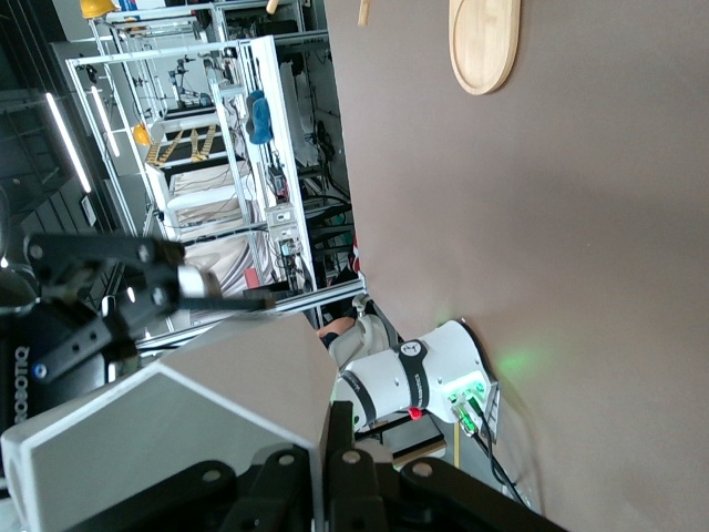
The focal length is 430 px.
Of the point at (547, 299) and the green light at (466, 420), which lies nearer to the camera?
The point at (547, 299)
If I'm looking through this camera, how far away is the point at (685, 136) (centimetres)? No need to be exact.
36 cm
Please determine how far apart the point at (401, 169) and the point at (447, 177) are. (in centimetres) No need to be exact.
20 cm
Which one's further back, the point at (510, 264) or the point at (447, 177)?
The point at (447, 177)
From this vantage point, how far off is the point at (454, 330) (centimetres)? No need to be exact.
83 cm
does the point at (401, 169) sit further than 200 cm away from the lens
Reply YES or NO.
NO
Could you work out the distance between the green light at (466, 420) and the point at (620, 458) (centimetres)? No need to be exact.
29 cm
